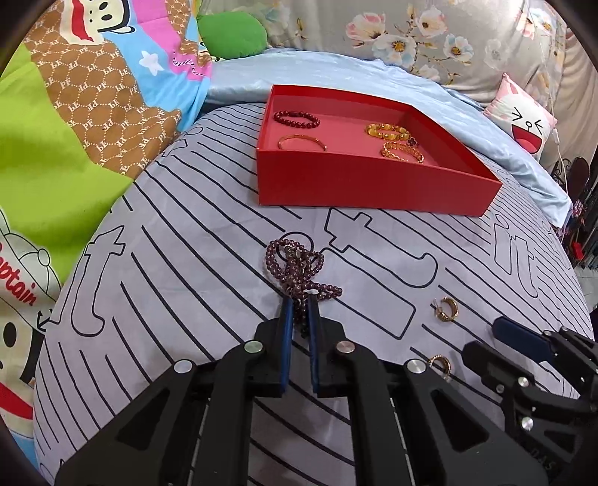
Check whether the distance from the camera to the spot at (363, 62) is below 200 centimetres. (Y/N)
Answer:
Y
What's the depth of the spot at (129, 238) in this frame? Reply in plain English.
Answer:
Somewhere near 14.4 centimetres.
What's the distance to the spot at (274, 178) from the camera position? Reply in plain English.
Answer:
The camera is 15.7 centimetres from the spot at (274, 178).
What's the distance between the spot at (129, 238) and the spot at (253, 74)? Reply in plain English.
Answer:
About 43.0 centimetres apart.
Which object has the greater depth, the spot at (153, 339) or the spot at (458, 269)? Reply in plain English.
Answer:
Looks like the spot at (458, 269).
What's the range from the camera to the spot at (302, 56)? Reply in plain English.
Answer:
Roughly 72.3 centimetres.
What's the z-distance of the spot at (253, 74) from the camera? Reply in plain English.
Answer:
38.5 centimetres, roughly.
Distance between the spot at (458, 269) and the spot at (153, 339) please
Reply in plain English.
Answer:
About 22.0 centimetres, straight-line.
